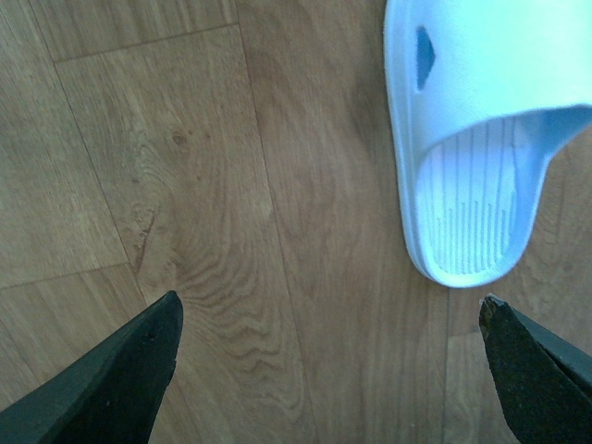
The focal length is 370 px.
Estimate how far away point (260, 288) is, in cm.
27.6
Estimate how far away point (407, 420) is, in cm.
34.9
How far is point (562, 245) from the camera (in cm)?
27.9
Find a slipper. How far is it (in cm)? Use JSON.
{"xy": [490, 78], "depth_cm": 17.0}
